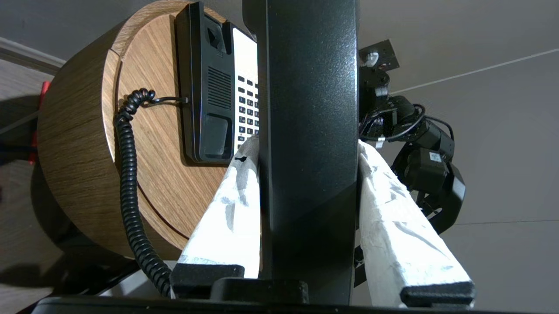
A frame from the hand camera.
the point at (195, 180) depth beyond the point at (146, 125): 0.05 m
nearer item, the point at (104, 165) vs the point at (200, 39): The point at (104, 165)
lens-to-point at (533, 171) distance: 0.83 m
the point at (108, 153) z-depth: 0.28 m
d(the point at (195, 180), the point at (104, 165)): 0.12 m
